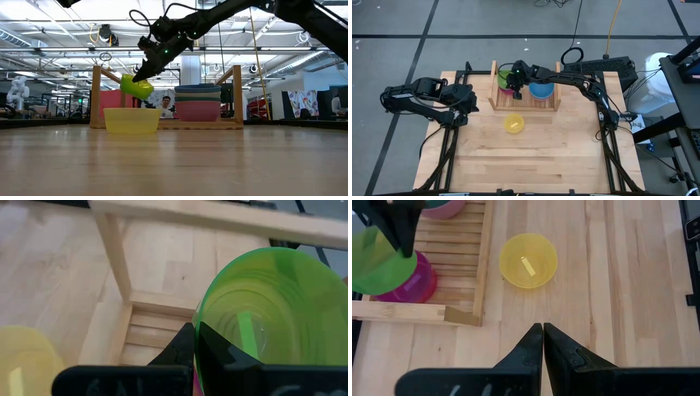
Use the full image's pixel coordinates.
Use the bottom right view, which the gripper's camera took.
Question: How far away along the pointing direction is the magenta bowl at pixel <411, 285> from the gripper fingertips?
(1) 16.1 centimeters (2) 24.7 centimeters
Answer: 2

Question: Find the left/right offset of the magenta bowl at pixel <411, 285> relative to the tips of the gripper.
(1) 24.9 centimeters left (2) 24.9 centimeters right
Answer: 1

